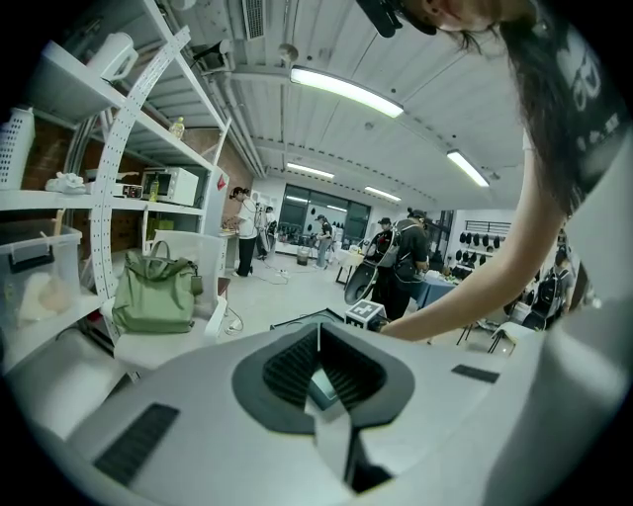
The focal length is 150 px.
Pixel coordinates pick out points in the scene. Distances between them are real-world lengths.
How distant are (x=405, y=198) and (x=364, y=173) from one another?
5.010ft

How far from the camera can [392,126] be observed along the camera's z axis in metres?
1.72

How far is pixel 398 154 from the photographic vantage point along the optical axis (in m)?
2.39

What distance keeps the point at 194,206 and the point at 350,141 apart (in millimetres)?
2749

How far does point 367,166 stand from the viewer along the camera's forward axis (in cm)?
322.3

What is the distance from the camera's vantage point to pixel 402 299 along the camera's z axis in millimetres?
1228

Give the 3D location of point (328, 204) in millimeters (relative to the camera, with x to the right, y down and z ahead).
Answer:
(353, -1420, 4441)

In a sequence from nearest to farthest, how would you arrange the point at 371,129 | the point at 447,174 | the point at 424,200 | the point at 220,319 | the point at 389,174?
the point at 220,319, the point at 371,129, the point at 447,174, the point at 389,174, the point at 424,200

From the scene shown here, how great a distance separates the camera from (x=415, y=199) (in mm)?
3748

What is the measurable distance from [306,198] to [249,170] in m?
1.85

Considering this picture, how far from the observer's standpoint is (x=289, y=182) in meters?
4.28

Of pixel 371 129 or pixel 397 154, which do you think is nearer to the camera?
pixel 371 129

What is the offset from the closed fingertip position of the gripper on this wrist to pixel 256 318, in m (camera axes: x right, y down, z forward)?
(-0.655, 0.679, 1.340)

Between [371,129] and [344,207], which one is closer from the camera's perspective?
[371,129]

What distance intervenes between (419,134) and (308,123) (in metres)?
1.78

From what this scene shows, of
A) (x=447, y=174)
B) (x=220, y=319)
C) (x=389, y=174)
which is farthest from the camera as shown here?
(x=389, y=174)

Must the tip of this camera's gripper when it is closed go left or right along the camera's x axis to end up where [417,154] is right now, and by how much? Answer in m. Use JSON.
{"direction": "right", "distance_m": 1.833}

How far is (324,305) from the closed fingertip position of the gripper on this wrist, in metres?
2.11

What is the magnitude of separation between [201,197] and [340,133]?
8.052ft

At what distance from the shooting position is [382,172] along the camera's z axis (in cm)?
329.7

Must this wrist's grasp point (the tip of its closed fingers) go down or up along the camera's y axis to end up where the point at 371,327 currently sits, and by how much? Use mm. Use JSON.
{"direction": "down", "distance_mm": 110}

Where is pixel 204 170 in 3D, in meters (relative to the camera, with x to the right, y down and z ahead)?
(-1.054, -0.748, 1.098)

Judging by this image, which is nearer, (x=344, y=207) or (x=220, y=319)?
(x=220, y=319)

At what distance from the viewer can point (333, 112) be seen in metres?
1.74

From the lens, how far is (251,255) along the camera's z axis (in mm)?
2432

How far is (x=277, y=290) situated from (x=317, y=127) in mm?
2851

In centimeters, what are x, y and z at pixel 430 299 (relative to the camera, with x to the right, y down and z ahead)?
(104.9, 46.1, 115.1)
